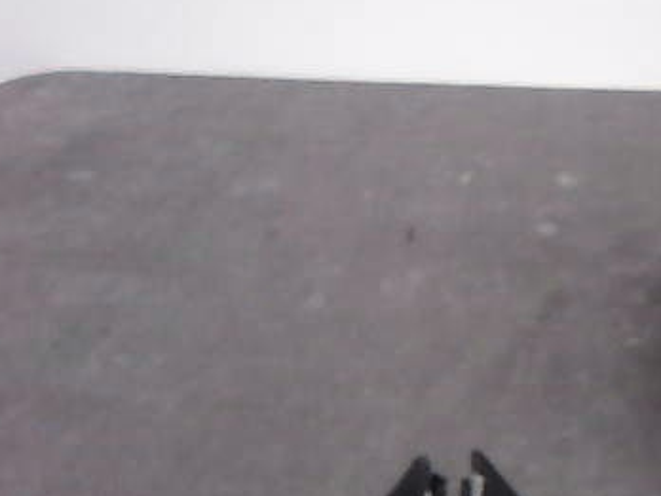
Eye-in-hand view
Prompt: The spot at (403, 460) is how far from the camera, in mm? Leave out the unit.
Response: 314

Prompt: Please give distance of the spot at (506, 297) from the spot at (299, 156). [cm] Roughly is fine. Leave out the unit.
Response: 21

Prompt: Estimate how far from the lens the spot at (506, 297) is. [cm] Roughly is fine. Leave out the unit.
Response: 41

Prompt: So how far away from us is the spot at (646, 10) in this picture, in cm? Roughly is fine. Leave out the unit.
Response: 67

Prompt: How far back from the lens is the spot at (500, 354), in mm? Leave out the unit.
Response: 369

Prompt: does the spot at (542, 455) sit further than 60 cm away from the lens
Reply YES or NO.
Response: NO

